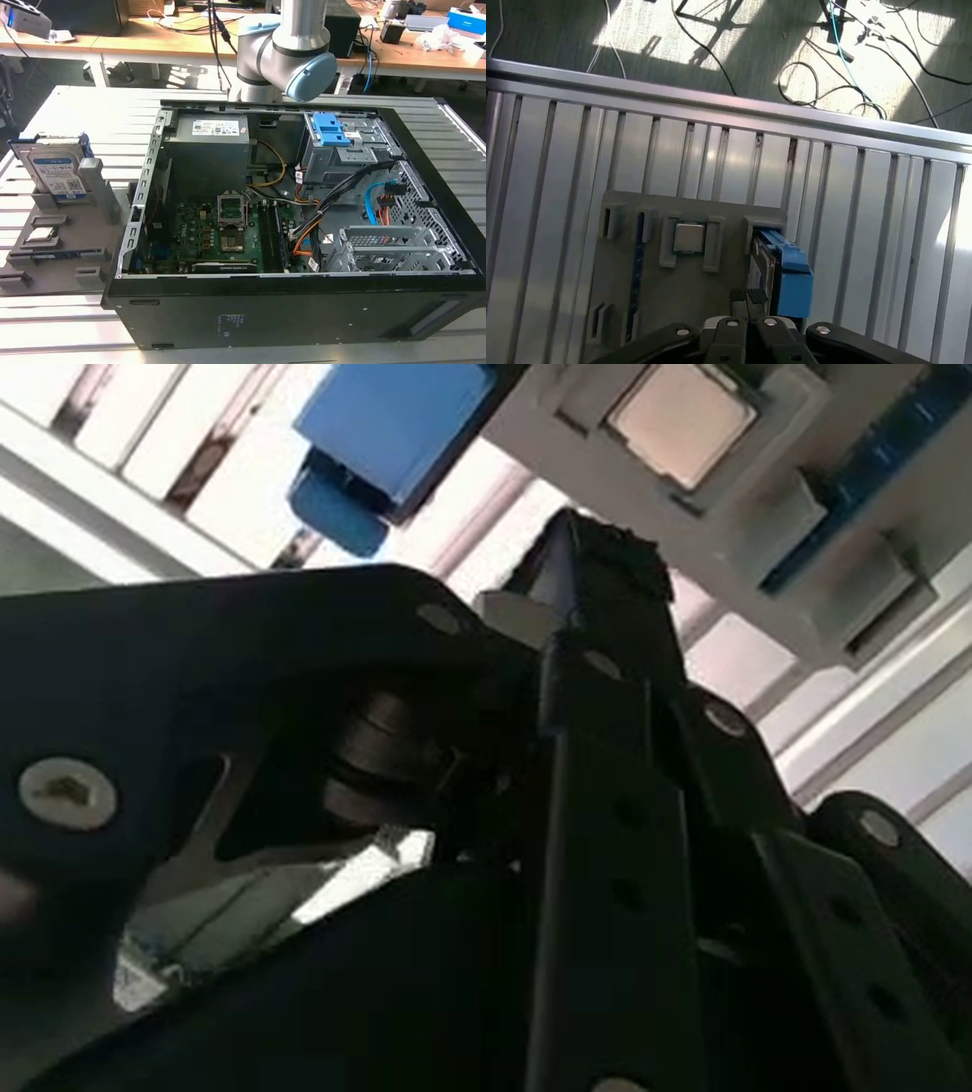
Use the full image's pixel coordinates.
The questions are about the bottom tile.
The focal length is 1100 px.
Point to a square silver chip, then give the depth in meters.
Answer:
(676, 411), 0.307 meters

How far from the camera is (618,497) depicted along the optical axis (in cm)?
33.1

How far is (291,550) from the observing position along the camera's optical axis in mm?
365

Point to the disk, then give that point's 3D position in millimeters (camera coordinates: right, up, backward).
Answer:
(388, 411), at (-15, 48, -166)

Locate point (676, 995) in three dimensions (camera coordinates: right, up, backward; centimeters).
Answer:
(1.3, -1.9, -7.7)

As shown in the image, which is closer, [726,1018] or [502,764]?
[726,1018]

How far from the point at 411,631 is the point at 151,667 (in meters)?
0.028

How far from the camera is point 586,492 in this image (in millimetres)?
332

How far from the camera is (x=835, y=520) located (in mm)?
310

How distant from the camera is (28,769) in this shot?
0.248 ft

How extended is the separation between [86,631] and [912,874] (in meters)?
0.083

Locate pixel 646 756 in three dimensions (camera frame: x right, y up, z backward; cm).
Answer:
(1.6, -0.3, -10.9)

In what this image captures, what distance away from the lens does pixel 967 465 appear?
0.320 metres

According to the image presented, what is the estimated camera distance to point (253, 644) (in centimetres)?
9.8

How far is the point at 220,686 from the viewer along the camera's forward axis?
3.61 inches

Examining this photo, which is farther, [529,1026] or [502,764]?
[502,764]

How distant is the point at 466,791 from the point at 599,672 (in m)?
0.019

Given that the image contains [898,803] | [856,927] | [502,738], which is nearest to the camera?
[856,927]

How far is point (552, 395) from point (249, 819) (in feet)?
0.757
